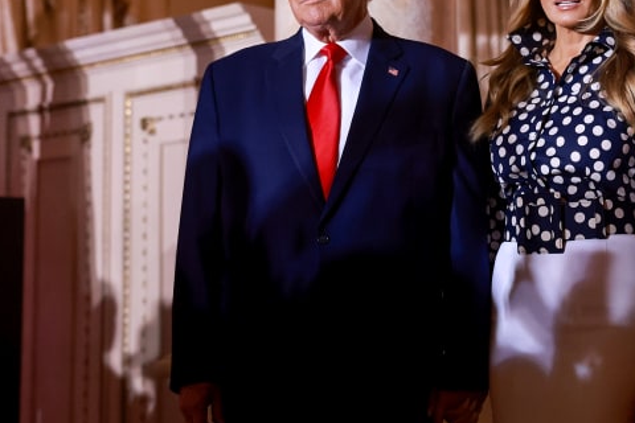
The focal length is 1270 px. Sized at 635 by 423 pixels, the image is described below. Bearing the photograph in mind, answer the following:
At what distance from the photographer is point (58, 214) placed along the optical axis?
5.67 metres

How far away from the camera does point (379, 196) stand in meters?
2.62

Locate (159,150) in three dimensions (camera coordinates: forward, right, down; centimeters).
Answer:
(510, -63, -25)

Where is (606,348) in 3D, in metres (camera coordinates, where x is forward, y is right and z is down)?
(2.47, 0.56, 0.27)

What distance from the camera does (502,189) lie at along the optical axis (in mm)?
2695

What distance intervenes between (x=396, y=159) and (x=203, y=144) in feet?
1.43

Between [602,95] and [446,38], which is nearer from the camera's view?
[602,95]

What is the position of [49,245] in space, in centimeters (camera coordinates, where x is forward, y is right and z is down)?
(570, -118, 15)

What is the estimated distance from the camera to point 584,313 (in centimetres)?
248

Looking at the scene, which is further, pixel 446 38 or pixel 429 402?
pixel 446 38

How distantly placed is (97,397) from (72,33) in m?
3.05

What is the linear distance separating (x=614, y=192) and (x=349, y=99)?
1.97ft

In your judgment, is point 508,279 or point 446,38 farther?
point 446,38

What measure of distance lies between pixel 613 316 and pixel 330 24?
86cm

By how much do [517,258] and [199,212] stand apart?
687 mm

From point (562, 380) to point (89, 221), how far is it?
3348mm

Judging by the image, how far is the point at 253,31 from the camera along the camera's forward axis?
182 inches

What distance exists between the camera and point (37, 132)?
5.80m

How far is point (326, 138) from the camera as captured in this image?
269 cm

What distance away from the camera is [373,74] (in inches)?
107

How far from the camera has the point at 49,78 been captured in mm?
5717
